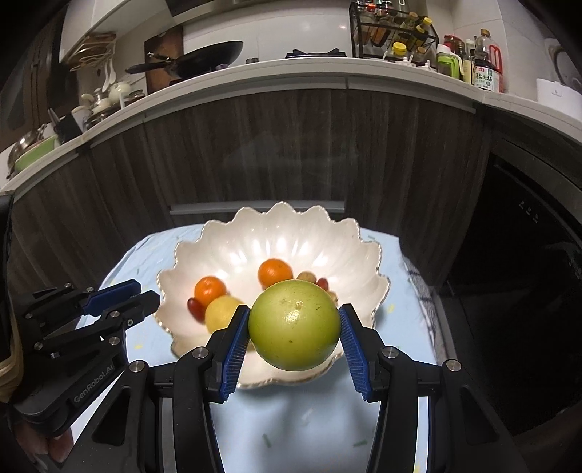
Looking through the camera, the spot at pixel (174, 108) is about 18.4in away.
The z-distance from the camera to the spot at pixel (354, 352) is 3.2in.
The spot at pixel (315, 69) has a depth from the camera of 14.6in.
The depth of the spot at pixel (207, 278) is 11.1in.
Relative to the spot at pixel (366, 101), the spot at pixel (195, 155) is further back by 5.5in.
